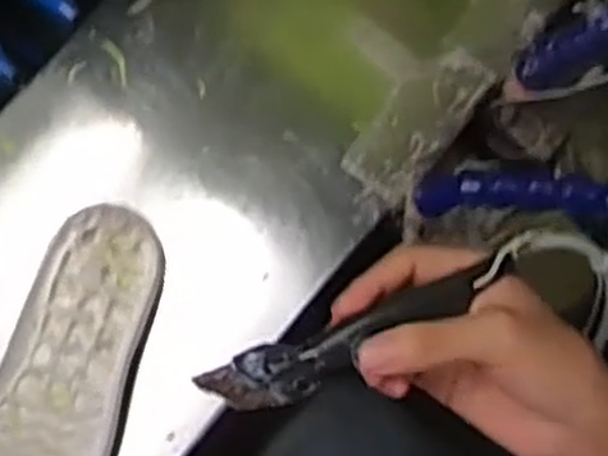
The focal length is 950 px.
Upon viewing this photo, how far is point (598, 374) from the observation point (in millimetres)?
422

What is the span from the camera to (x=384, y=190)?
63.0cm

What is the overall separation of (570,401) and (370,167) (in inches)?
9.94

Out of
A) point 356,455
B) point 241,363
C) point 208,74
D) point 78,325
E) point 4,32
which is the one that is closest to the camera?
point 241,363

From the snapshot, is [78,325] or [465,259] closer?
[465,259]

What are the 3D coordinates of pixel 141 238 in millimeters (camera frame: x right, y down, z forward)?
(-102, 7, 590)

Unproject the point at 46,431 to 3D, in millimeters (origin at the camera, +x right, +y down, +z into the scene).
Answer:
(-158, 125, 573)

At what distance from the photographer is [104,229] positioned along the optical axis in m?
0.59

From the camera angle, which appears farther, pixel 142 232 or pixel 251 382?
pixel 142 232

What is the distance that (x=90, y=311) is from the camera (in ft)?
1.92

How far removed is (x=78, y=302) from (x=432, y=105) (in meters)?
0.27

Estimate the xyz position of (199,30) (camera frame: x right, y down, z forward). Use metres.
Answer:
(-0.072, -0.135, 0.649)

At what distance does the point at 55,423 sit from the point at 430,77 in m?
0.33

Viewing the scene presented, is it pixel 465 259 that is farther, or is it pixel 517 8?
pixel 517 8

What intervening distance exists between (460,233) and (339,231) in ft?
0.35

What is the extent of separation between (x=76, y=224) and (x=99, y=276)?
1.39 inches

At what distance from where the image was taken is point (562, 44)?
579 mm

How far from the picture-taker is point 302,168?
0.63 metres

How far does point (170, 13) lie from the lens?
2.132ft

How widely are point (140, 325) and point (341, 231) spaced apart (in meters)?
0.15

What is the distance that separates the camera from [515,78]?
65.6 cm

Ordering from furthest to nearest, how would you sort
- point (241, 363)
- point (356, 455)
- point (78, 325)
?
1. point (356, 455)
2. point (78, 325)
3. point (241, 363)

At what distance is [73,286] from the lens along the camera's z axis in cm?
58.4
